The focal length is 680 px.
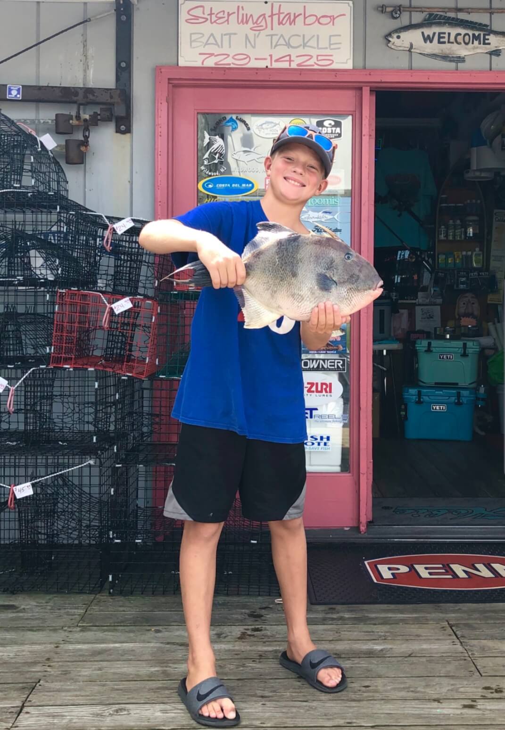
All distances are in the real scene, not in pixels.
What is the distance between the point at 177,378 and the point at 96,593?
1042 millimetres

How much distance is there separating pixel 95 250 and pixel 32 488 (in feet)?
3.78

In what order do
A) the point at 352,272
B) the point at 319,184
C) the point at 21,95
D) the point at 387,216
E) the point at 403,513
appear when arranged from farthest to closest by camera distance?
1. the point at 387,216
2. the point at 403,513
3. the point at 21,95
4. the point at 319,184
5. the point at 352,272

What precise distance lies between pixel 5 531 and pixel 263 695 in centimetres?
198

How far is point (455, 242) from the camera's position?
7730mm

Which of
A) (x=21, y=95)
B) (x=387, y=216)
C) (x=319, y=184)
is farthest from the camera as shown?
(x=387, y=216)

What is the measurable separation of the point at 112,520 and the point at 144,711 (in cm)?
110

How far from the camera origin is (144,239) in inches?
77.9

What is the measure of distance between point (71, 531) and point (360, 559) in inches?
58.6

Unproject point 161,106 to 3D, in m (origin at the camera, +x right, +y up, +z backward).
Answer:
(-0.49, 1.38, -3.64)

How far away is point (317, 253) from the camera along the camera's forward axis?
75.9 inches

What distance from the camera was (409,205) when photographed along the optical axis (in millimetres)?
7855

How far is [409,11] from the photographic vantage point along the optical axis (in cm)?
370

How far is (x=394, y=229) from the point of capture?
26.0 feet

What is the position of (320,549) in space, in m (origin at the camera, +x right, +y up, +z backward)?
(0.37, -0.99, -3.66)

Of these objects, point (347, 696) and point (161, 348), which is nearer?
point (347, 696)

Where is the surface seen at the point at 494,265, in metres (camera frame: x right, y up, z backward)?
(2.69, 1.10, -7.54)

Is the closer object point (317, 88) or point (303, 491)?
point (303, 491)

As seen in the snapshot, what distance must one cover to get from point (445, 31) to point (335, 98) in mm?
693

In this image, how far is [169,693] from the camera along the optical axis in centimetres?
226

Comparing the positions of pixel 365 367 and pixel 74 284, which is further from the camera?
pixel 365 367

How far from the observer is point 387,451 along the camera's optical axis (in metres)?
6.19

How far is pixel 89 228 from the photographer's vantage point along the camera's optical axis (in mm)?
3213
